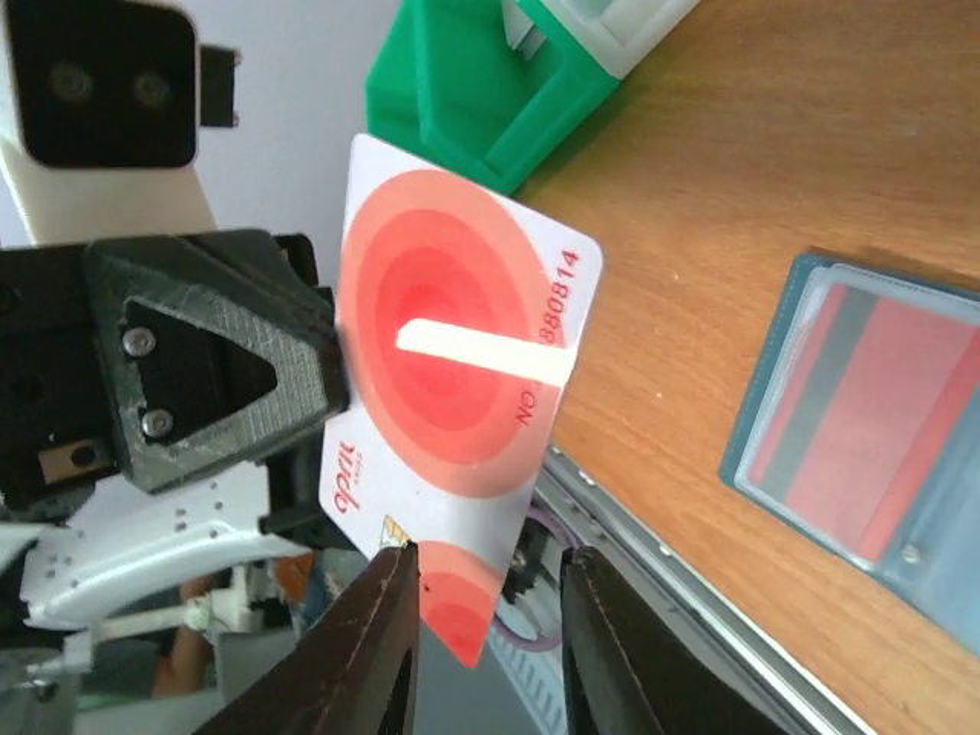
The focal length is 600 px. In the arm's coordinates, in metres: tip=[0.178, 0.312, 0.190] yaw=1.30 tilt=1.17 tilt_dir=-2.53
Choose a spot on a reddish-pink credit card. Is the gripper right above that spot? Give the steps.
Reddish-pink credit card: pixel (464, 294)
Where the gripper would land: (489, 576)
Error right in the image ~ 0.009 m (as if seen from straight overhead; perspective puts the point's pixel left of the landing spot)
Error up in the image ~ 0.043 m
Image right, in the arm's axes = (cos(yaw), sin(yaw)) = (cos(1.30), sin(1.30)) = (0.267, 0.964)
Image up, in the arm's axes = (-sin(yaw), cos(yaw)) = (-0.964, 0.267)
Move = error right * image right + error up * image up = 0.009 * (0.267, 0.964) + 0.043 * (-0.964, 0.267) = (-0.039, 0.020) m
Target = tip + move = (0.178, 0.312) + (-0.039, 0.020) = (0.139, 0.332) m
Length of the move = sqrt((-0.039)**2 + 0.020**2) = 0.044 m
Lined up (within 0.02 m)? 0.044 >= 0.02, so no
